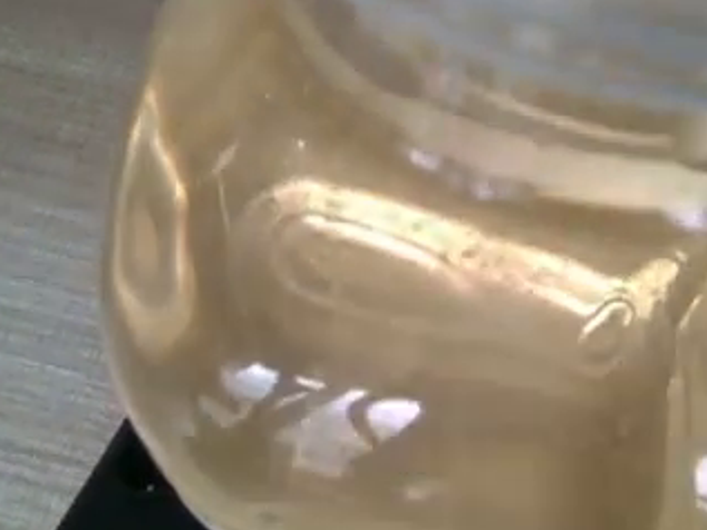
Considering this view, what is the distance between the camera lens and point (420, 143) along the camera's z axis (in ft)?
0.654

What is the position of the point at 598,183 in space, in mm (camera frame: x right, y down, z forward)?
(68, -22, 197)

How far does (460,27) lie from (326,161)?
0.075 m

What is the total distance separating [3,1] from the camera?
25.4cm

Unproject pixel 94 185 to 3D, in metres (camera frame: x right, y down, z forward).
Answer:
(-0.077, -0.024, 0.225)

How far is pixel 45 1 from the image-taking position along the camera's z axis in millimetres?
253

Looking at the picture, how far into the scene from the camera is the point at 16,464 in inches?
7.56

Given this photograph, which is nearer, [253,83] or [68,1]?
[253,83]

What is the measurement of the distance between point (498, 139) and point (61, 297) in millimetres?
132

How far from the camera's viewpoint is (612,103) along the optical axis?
0.216 metres

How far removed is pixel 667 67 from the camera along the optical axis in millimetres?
229

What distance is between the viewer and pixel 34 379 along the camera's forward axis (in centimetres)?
20.1

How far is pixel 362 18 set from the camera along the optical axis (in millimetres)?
220

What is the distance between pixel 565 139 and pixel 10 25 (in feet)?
0.604

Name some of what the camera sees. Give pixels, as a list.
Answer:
- bottle [572,303]

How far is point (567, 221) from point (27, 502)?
158 millimetres
